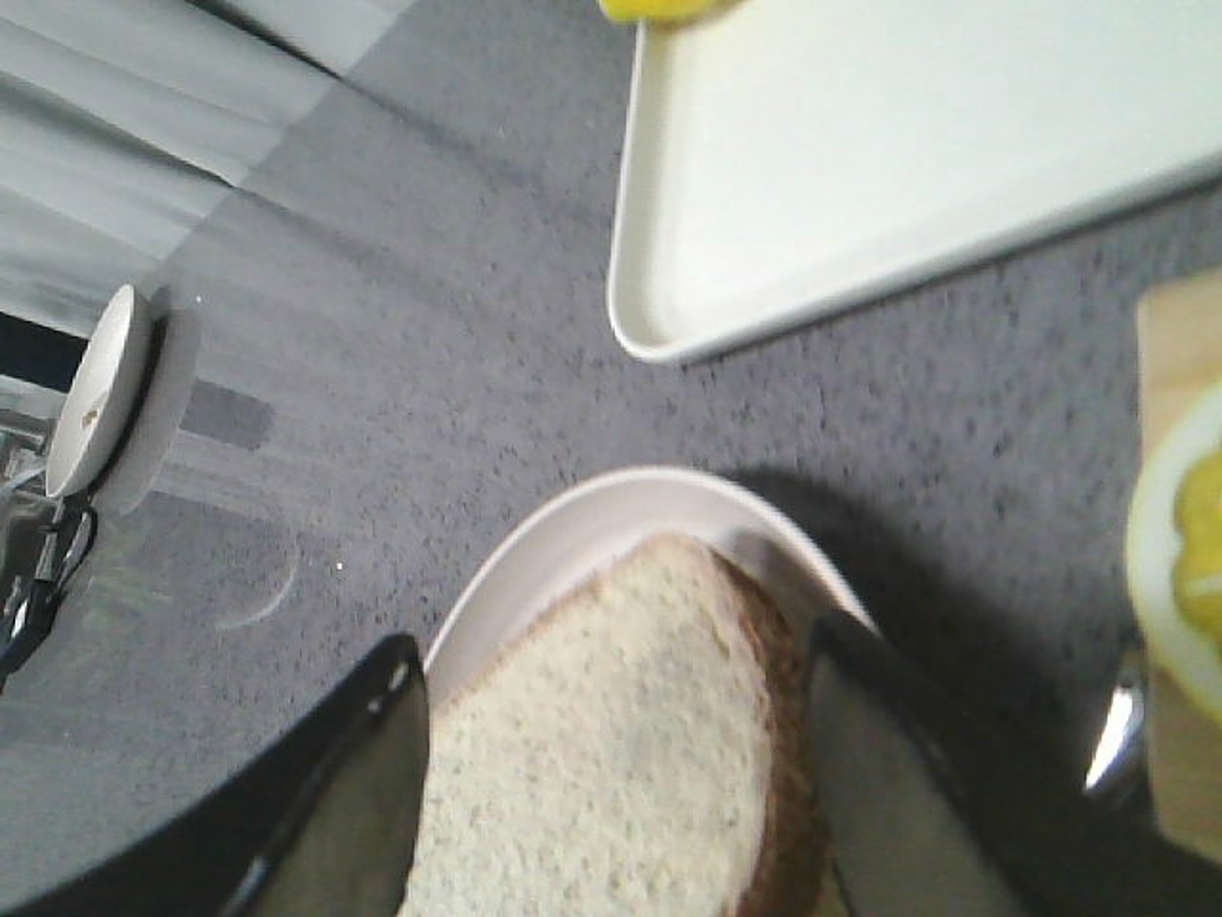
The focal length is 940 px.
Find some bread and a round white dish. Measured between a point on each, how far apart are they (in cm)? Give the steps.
Bread: pixel (621, 772), depth ≈ 18.1 cm
Round white dish: pixel (104, 419), depth ≈ 85.7 cm
Gap in the image plane ≈ 46.3 cm
Depth gap = 85.7 - 18.1 = 67.6 cm
Straight-line distance = √(gap in the image plane² + depth gap²) = √(46.3² + 67.6²) = 81.9 cm
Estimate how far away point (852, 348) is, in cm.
23.4
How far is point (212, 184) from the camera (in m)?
0.863
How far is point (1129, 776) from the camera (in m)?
0.155
